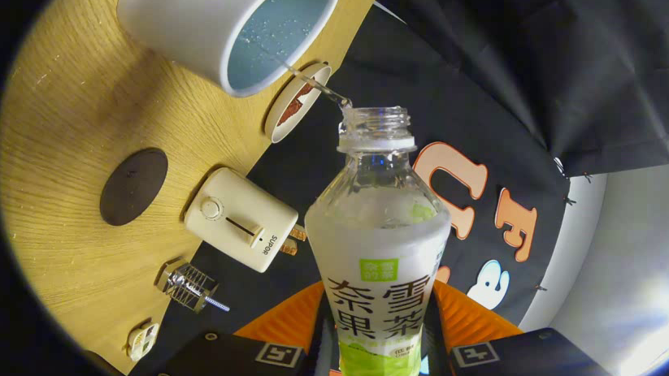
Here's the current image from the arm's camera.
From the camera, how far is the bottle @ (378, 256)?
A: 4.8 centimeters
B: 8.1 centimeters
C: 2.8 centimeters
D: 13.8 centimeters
B
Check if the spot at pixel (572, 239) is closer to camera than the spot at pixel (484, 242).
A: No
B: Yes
A
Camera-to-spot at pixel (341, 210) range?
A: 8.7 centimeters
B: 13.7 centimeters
A
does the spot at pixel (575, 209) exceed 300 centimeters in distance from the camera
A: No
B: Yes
A
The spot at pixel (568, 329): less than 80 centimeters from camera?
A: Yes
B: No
B
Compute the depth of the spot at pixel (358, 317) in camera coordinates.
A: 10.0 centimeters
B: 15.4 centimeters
A
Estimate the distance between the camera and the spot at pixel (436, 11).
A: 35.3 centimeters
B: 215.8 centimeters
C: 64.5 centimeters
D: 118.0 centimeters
C
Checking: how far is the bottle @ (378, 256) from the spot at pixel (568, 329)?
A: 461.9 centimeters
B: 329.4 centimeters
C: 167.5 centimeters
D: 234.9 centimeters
D
